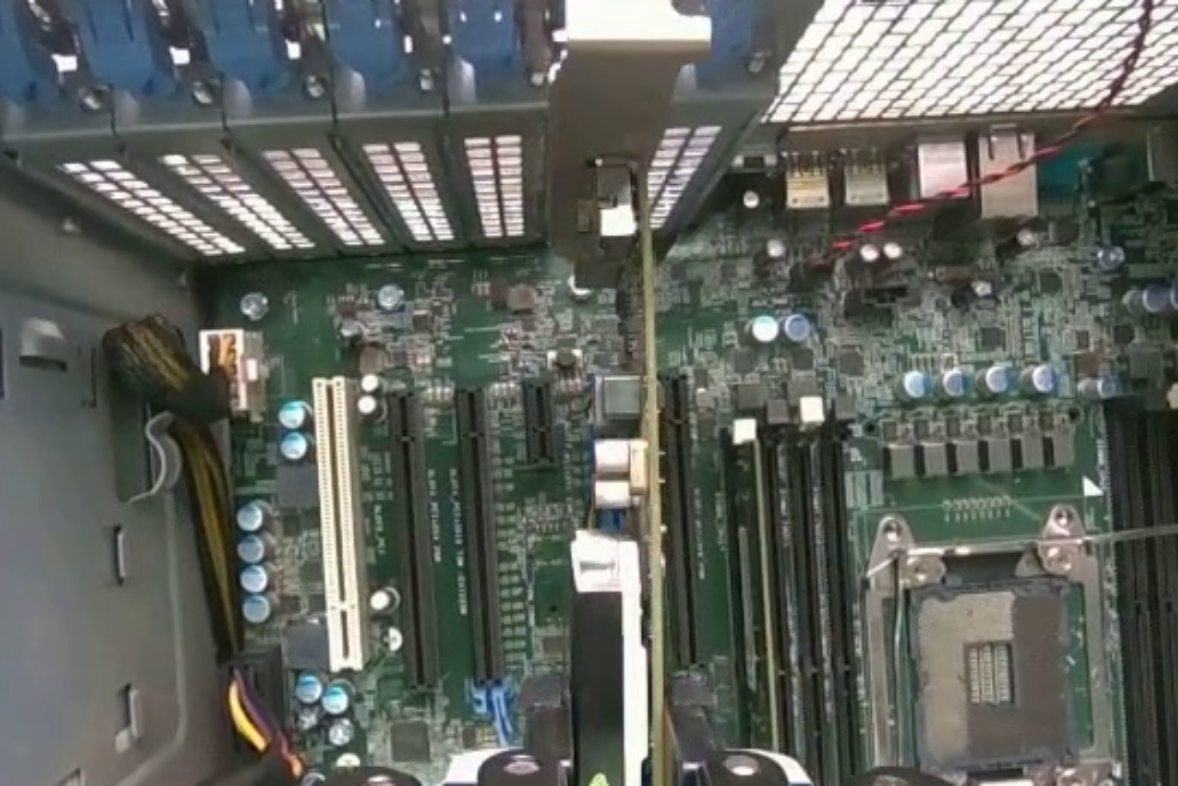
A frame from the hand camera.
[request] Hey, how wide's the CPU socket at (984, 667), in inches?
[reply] 2.0 inches
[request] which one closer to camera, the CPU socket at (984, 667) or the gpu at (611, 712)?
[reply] The gpu
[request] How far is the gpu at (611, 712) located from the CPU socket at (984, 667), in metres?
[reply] 0.187 metres
